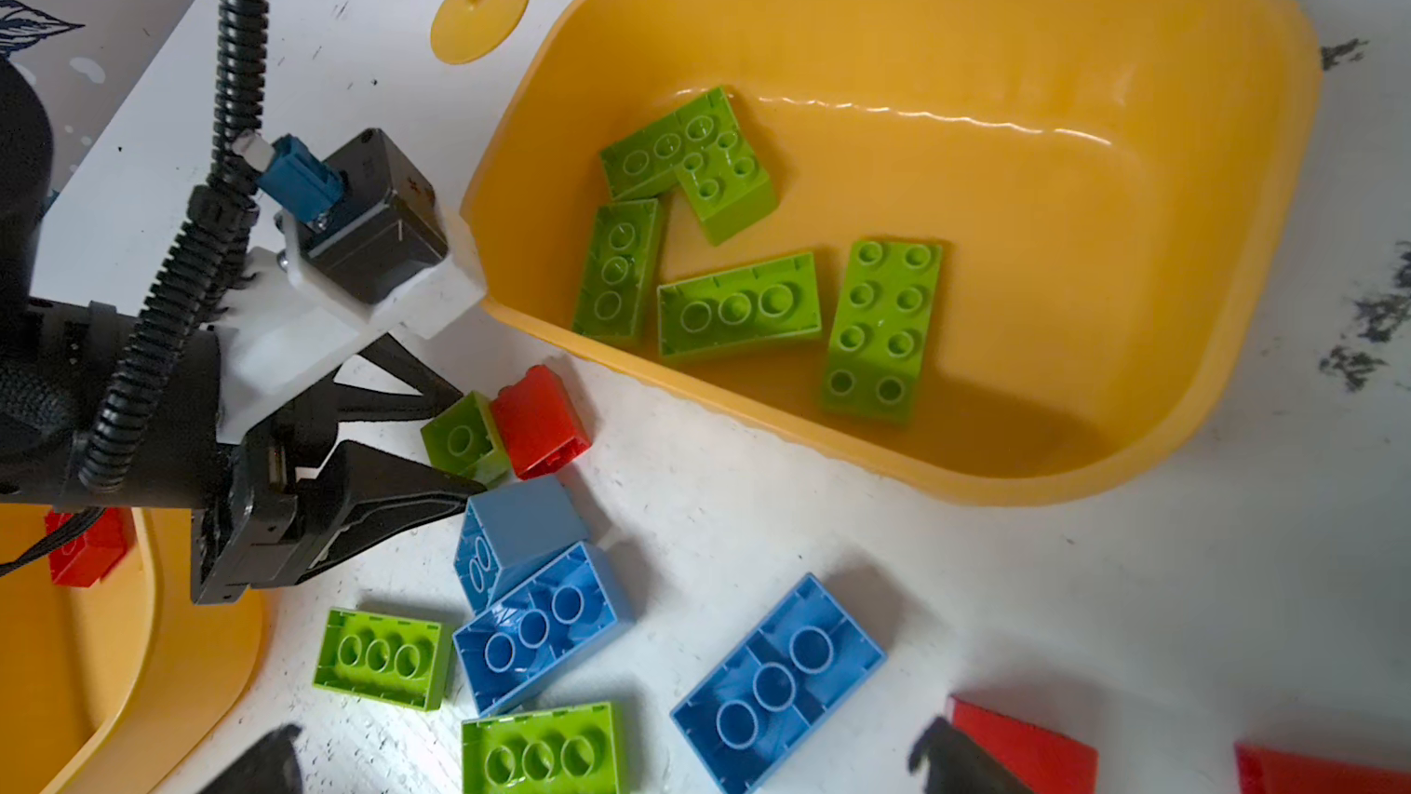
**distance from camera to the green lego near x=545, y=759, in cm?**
23.3

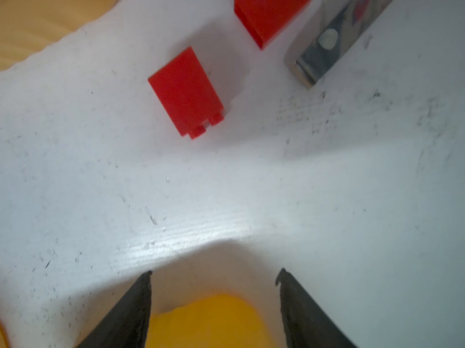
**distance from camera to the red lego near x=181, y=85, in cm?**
11.8

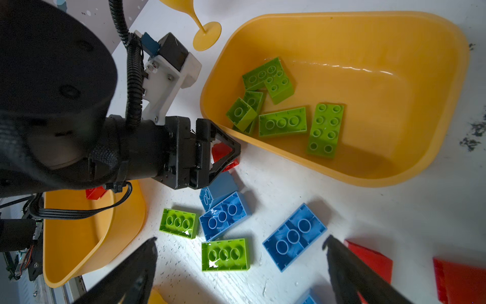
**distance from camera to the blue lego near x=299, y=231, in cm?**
18.5

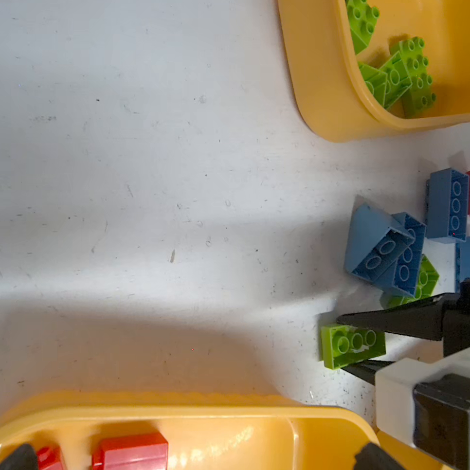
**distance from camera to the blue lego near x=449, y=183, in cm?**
31.5

